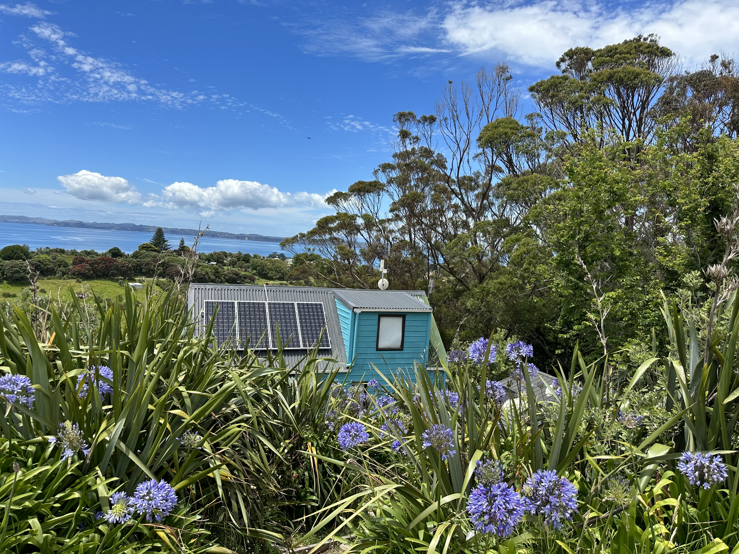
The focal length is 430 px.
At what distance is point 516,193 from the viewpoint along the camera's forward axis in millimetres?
19281

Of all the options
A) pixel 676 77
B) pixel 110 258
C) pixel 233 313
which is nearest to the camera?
pixel 233 313

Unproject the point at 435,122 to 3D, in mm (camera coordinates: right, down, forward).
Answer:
(3906, -9211, 25797)

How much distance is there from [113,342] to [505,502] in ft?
6.76

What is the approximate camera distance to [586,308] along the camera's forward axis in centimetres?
1438

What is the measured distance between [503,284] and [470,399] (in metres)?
16.7

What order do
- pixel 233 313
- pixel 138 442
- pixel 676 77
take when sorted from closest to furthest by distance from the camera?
pixel 138 442 < pixel 233 313 < pixel 676 77

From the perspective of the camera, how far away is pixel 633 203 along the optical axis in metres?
15.2

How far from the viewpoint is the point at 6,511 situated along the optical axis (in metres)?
1.51

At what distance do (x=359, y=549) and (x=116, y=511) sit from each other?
3.50 ft

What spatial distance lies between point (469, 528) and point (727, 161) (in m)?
15.2

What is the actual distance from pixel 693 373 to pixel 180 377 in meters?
2.78

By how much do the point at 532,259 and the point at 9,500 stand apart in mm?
17645

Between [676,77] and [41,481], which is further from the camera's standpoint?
[676,77]

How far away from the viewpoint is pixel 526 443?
6.89ft

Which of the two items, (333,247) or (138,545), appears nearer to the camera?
(138,545)

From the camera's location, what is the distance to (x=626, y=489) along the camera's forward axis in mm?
1616

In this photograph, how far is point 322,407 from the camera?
3238 mm

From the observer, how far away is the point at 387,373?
1107 cm

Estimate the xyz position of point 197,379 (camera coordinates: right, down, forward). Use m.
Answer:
(-1.03, 0.61, 2.60)

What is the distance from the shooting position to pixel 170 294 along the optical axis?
3.31 metres

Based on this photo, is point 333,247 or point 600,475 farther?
point 333,247

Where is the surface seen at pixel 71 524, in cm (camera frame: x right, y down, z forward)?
(-126, 105, 184)
